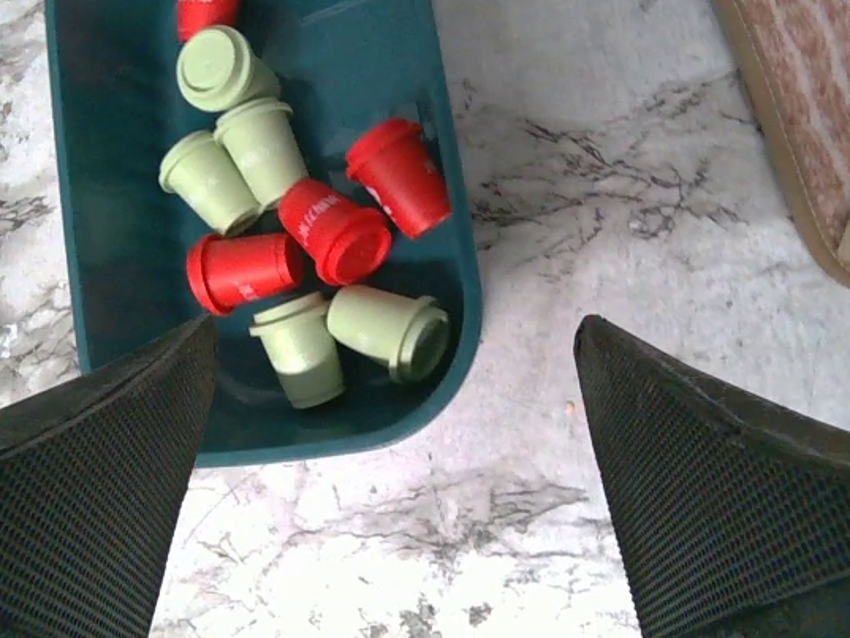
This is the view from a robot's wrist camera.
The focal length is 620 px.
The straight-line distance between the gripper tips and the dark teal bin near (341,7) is 198 millimeters.
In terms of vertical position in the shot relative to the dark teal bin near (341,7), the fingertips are further down.
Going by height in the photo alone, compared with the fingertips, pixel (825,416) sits lower.
